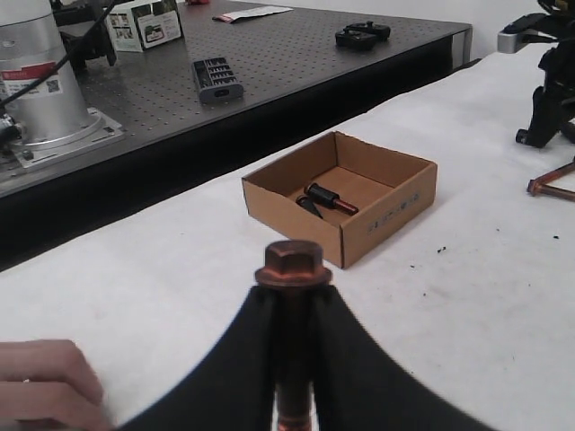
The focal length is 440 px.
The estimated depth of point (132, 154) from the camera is 56.9 centimetres.
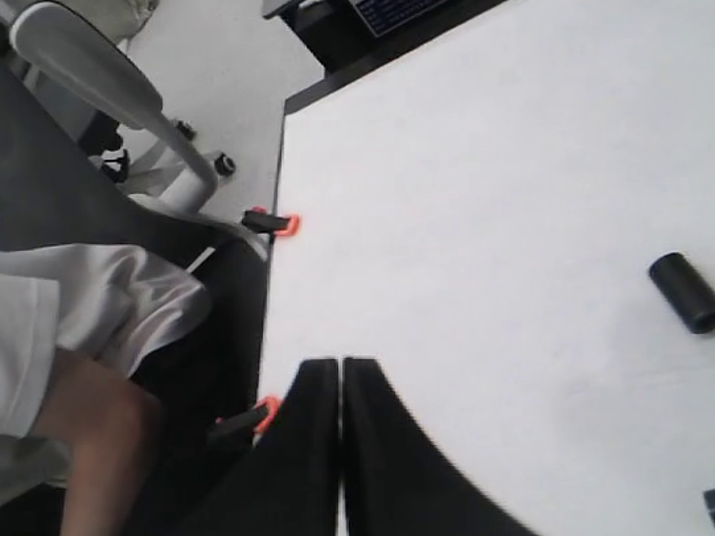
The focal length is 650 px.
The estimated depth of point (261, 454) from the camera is 8.5 centimetres.
